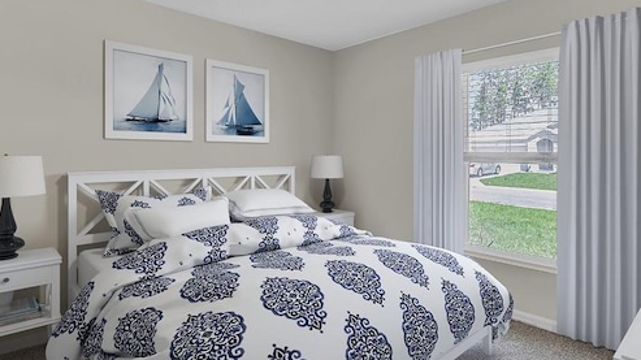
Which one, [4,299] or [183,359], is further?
[4,299]

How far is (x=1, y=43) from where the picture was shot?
275 centimetres

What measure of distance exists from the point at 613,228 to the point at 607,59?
1.06m

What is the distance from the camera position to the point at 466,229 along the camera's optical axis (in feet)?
11.3

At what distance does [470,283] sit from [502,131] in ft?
4.98

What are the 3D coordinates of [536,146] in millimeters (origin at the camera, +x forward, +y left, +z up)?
(2968, -1628, 255)

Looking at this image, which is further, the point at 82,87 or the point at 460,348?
the point at 82,87

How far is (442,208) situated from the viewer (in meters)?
3.43

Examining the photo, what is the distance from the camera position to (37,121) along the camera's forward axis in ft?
9.46

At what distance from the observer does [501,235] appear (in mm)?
3236

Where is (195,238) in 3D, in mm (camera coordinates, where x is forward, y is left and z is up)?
(2272, 673, -319)

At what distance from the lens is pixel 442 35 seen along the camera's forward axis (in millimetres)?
3470

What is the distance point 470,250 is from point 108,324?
8.87 feet

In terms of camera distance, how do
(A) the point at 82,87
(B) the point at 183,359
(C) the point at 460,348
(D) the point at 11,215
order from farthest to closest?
(A) the point at 82,87 > (D) the point at 11,215 > (C) the point at 460,348 > (B) the point at 183,359

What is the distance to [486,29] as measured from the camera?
3.16 metres

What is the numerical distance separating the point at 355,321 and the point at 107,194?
2.18m

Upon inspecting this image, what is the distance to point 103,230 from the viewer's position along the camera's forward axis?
316 centimetres

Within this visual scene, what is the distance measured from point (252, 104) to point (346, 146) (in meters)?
1.09

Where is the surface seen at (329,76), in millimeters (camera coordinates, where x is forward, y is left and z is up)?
(4533, -111, 1147)

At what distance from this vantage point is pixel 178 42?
11.4 feet

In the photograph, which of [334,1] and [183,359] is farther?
[334,1]

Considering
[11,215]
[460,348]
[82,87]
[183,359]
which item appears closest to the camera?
[183,359]

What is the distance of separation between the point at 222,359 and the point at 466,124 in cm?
280
